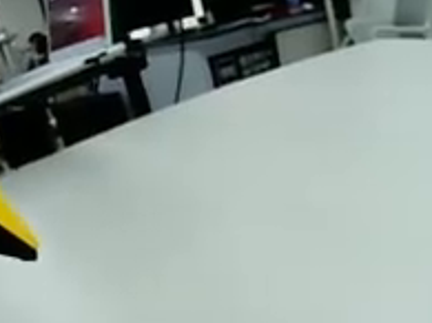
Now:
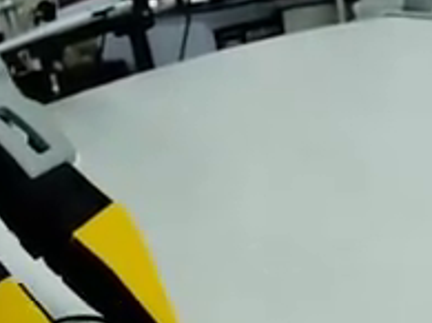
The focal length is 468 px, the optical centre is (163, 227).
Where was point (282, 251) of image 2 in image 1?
out of view
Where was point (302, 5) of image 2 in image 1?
[294, 26]
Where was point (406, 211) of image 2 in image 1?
[400, 281]
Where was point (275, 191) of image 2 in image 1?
[268, 263]
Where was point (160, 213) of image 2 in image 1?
[153, 292]
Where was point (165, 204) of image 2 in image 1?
[158, 281]
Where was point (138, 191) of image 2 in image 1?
[131, 264]
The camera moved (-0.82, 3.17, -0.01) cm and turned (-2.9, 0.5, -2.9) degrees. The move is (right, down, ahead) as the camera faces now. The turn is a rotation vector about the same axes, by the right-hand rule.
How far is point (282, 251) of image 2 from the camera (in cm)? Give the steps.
Same point in image 1: out of view, so can't triangulate
Estimated depth ≈ 21.6 cm
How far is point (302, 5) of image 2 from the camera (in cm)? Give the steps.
Same point in image 1: (294, 26)
Lens distortion: too large to triangulate
Estimated depth ≈ 213.5 cm
